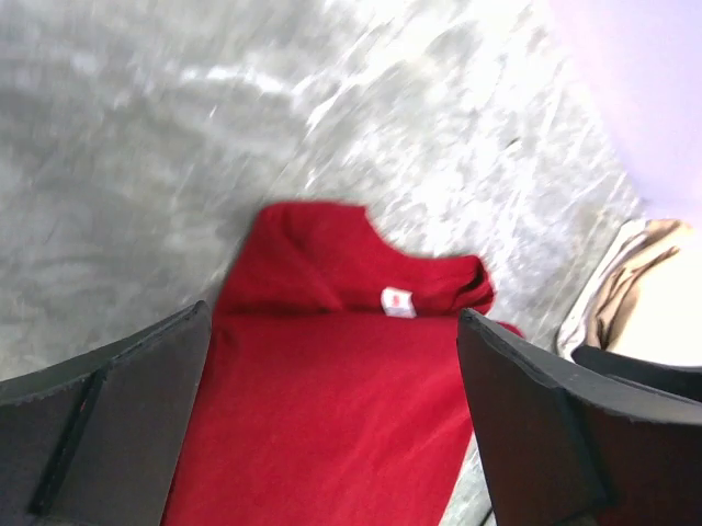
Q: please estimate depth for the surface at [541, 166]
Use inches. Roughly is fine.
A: It's 15in away.
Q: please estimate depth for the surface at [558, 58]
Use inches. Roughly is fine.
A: It's 14in away.
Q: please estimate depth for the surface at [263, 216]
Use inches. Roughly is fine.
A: It's 8in away.
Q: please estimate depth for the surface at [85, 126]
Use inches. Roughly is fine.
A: It's 6in away.
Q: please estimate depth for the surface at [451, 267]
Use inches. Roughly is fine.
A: It's 13in away.
